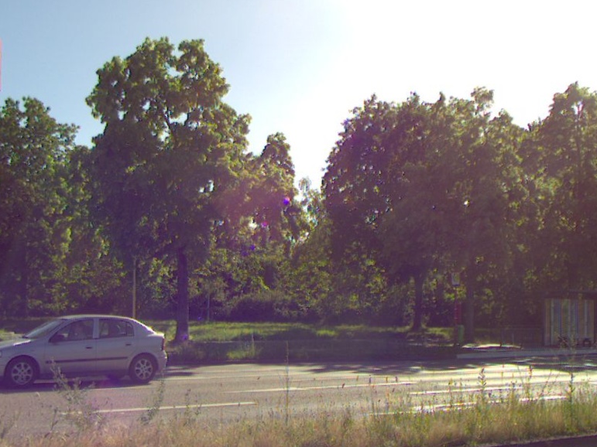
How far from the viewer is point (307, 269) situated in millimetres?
54517

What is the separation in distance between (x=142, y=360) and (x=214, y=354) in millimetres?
7987

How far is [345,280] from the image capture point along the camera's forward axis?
52.1 m

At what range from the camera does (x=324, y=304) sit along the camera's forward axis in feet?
181

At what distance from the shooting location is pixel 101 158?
25233 mm

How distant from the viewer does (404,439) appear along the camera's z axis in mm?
7295

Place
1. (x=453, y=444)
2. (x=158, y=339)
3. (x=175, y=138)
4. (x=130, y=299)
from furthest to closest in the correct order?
(x=130, y=299) → (x=175, y=138) → (x=158, y=339) → (x=453, y=444)

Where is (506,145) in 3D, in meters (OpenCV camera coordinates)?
(10.28, -3.65, 39.93)

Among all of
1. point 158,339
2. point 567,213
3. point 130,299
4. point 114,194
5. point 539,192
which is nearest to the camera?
point 158,339

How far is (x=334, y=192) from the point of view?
45432mm

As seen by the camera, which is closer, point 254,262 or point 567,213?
point 567,213

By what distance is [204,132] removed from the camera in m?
27.6

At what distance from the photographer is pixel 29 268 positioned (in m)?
52.6

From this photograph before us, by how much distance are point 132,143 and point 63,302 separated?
36985 mm

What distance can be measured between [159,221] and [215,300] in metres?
27.6

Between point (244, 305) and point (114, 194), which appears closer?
point (114, 194)

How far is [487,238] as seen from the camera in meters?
35.1

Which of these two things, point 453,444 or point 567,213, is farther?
point 567,213

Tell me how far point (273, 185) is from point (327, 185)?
2010 centimetres

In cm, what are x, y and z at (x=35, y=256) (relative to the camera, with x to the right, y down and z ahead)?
(-1925, 222, 5396)

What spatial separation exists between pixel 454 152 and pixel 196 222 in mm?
16233

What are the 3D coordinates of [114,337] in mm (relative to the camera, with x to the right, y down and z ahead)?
(-3835, 2272, 15410)

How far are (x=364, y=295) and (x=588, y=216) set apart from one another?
19.4 metres
